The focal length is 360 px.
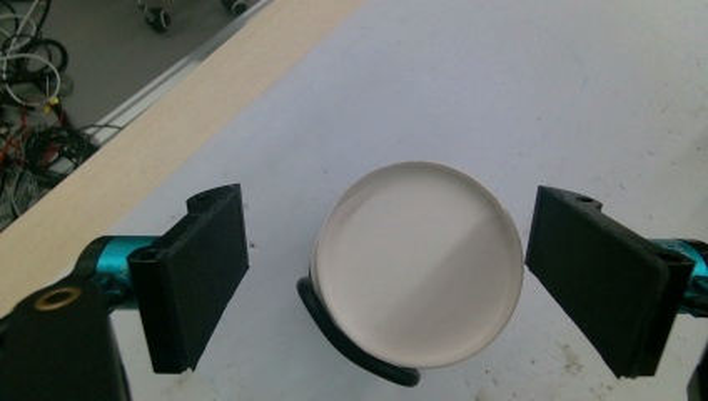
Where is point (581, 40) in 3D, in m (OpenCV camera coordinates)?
(0.209, -0.147, 0.331)

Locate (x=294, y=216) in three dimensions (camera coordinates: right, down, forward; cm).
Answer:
(-4.8, 1.3, 29.2)

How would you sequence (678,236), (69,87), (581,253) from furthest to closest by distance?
(69,87) → (678,236) → (581,253)

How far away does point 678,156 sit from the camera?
308mm

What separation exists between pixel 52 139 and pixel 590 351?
4.033 ft

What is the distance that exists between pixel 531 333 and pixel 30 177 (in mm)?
1193

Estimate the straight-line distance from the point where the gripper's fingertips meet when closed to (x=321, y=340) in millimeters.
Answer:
190

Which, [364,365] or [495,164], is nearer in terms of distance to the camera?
[364,365]

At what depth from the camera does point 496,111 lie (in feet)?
1.032

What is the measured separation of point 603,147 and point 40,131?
1250 millimetres

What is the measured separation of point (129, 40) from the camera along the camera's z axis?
3.481 feet

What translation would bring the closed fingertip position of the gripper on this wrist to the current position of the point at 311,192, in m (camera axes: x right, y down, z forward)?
(-0.045, -0.013, 0.183)

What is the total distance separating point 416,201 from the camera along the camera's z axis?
102 mm

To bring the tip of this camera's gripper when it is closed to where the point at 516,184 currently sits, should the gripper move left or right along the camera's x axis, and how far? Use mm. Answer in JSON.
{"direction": "right", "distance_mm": 125}

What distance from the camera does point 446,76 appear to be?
1.053 ft

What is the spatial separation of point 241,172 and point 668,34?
0.408 metres

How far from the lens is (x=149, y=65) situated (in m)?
1.044

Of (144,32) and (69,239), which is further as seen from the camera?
(144,32)

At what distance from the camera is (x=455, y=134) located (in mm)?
309

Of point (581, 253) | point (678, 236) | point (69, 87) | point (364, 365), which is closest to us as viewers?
point (581, 253)

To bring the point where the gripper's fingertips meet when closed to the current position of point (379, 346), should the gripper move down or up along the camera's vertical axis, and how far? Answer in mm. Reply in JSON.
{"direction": "down", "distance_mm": 30}

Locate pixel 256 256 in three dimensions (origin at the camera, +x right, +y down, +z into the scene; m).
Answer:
(-0.077, 0.044, 0.285)

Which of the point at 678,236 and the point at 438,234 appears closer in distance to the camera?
the point at 438,234

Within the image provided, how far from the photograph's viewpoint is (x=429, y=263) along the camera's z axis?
100 mm

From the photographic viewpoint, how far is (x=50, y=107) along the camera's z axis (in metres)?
0.999

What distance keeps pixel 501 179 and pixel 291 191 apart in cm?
17.4

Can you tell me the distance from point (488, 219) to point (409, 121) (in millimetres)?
223
